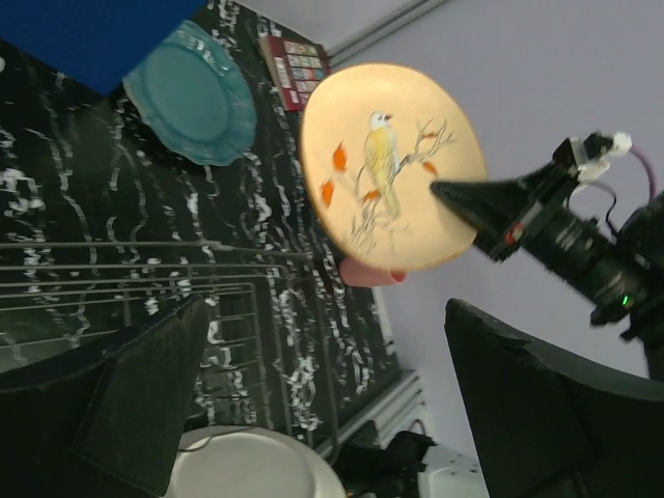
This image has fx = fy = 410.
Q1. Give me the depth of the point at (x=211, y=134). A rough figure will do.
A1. about 56 cm

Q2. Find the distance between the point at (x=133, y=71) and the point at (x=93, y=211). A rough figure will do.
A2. about 15 cm

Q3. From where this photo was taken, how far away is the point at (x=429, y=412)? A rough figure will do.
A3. about 91 cm

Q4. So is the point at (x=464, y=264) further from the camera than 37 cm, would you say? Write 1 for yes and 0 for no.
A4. 1

